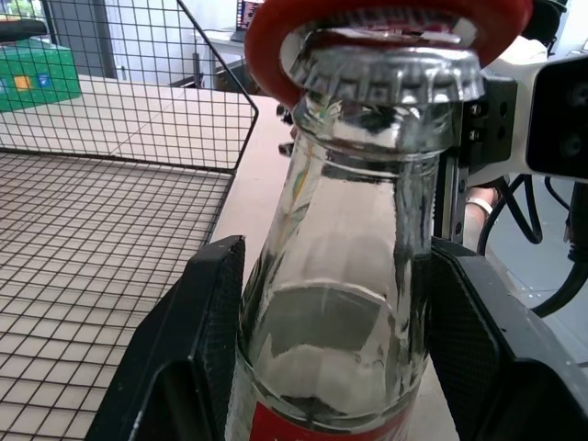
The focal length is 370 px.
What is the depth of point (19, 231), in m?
0.28
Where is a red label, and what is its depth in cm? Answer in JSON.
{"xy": [268, 427], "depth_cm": 8.3}
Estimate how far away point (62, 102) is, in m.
0.55
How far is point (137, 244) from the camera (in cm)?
28.9
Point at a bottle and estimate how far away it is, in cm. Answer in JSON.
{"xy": [374, 153], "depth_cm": 7.2}
